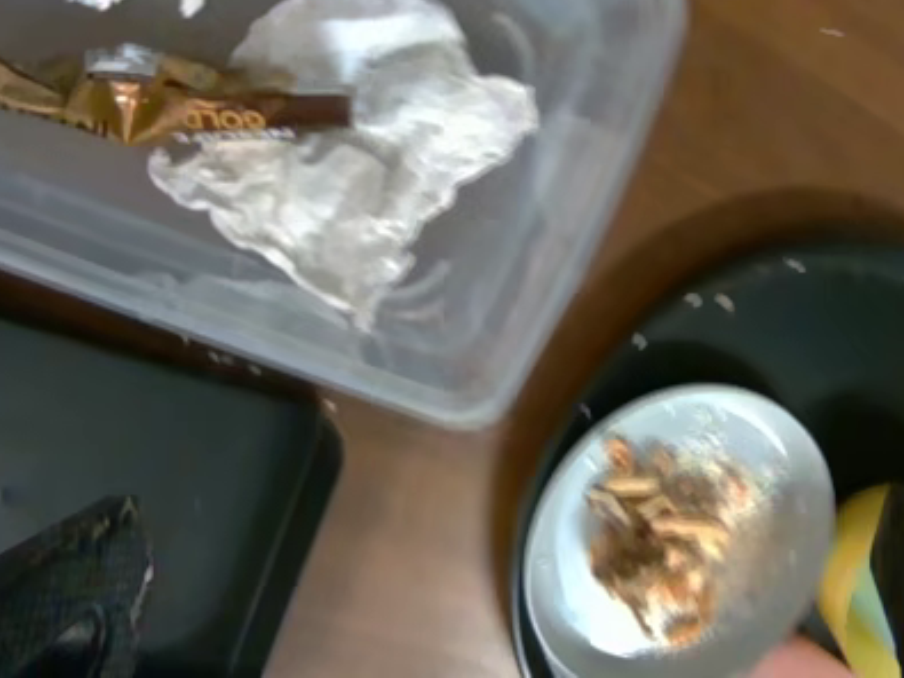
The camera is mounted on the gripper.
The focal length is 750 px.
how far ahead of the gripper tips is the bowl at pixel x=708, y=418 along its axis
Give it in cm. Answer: Close to 26.0cm.
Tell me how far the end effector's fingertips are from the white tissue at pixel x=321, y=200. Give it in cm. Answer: Around 25.2cm to the white tissue at pixel x=321, y=200.
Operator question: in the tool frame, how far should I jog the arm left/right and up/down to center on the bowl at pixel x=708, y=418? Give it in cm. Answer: In the end effector's frame, pointing the fingers straight at the bowl at pixel x=708, y=418 calls for a shift of 10.4cm to the right and 18.1cm down.
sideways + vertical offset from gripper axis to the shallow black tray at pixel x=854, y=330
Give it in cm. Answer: It's 19.4cm to the right and 14.9cm down in the gripper's frame.
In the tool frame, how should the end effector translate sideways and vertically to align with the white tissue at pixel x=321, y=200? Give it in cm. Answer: The in-plane displacement from the gripper axis to the white tissue at pixel x=321, y=200 amounts to 8.6cm to the left and 4.4cm down.
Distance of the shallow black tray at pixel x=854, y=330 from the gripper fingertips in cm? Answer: Approximately 38.6cm.
